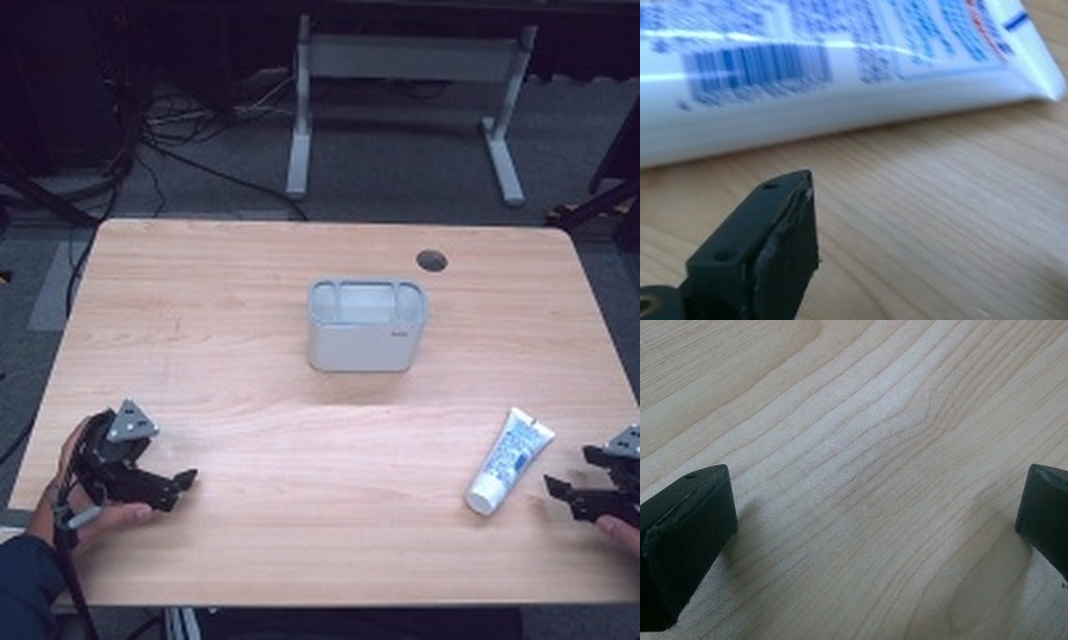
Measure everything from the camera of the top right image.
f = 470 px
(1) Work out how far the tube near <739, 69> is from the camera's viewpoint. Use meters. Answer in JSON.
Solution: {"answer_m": 0.115}
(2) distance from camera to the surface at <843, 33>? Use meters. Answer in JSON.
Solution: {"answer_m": 0.120}
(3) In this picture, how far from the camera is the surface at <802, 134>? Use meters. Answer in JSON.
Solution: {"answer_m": 0.128}
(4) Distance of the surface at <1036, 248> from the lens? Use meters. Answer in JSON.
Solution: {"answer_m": 0.116}
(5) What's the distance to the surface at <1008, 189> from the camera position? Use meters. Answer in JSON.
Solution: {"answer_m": 0.124}
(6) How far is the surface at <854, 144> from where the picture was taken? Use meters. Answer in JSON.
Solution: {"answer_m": 0.136}
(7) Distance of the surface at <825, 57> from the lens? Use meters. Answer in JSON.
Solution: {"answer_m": 0.118}
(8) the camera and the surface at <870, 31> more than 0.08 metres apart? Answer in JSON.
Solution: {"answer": true}
